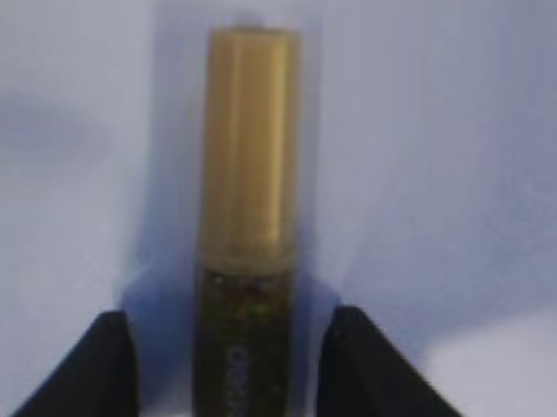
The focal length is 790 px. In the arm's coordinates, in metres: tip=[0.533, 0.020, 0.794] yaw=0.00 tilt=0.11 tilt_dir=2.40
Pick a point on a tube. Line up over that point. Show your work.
Tube: pixel (243, 295)
Where the gripper would land: (223, 331)
Offset right in the picture ≈ 0.004 m
Offset up in the picture ≈ 0.012 m
Picture right, in the arm's axes = (cos(yaw), sin(yaw)) = (cos(0.00), sin(0.00)) = (1.000, 0.000)
Picture up, in the arm's axes = (-sin(yaw), cos(yaw)) = (0.000, 1.000)
Move = offset right * picture right + offset up * picture up = 0.004 * (1.000, 0.000) + 0.012 * (0.000, 1.000) = (0.004, 0.012) m
Goal = tip + move = (0.533, 0.020) + (0.004, 0.012) = (0.537, 0.032) m
Distance to move = sqrt(0.004^2 + 0.012^2) = 0.013 m
Lined up to begin with (within 0.02 m)? 0.013 < 0.02, so yes
